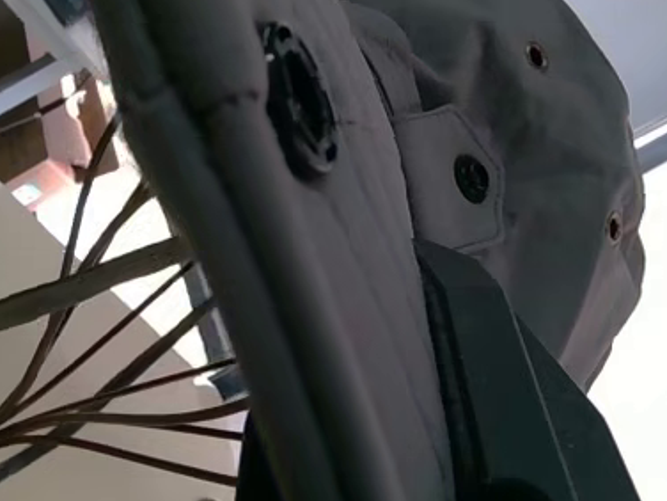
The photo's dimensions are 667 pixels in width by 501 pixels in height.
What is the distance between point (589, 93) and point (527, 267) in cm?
4.5

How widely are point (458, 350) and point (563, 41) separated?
0.353 feet

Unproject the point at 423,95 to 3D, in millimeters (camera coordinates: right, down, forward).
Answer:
(17, -29, 132)

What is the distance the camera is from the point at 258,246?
0.053 m

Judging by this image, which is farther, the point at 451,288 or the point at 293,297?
the point at 451,288

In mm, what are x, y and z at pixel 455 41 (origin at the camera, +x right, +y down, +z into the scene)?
(24, -42, 140)

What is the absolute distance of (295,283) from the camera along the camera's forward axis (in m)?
0.054

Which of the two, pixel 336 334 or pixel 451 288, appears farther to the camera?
pixel 451 288

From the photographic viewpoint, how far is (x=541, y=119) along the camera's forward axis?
14.3 cm

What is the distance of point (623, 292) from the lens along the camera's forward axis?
155mm

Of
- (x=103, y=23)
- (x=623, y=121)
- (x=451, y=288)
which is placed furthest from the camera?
(x=623, y=121)

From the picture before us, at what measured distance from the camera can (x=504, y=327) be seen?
0.073 meters

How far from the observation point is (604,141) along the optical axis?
0.487ft

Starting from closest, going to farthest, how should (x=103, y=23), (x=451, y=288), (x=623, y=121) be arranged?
(x=103, y=23)
(x=451, y=288)
(x=623, y=121)

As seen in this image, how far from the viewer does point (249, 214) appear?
2.09 inches

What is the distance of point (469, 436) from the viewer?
63 mm

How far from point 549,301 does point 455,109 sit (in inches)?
1.56

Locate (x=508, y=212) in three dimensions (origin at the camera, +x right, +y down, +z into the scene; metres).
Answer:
(0.033, -0.007, 0.134)

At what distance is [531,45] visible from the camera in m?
0.149

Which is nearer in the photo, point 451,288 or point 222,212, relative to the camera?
point 222,212

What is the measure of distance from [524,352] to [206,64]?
0.137ft

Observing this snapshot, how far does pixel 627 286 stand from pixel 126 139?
13.1 cm
